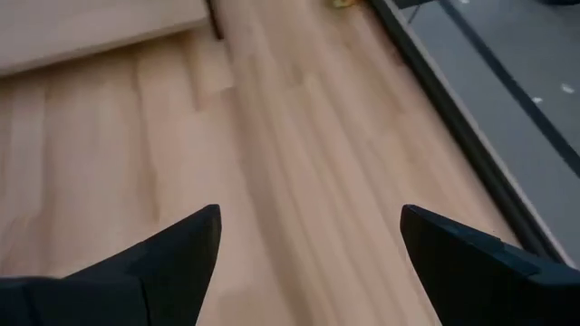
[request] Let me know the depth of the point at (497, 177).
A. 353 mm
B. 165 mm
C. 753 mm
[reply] A
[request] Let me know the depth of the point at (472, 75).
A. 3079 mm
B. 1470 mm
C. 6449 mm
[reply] B
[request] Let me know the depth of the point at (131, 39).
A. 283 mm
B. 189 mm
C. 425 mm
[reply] C
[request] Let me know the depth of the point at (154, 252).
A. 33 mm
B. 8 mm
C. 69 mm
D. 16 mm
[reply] C
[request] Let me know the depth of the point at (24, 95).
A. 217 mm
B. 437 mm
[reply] B
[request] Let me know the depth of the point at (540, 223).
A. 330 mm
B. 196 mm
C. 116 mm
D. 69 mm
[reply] A
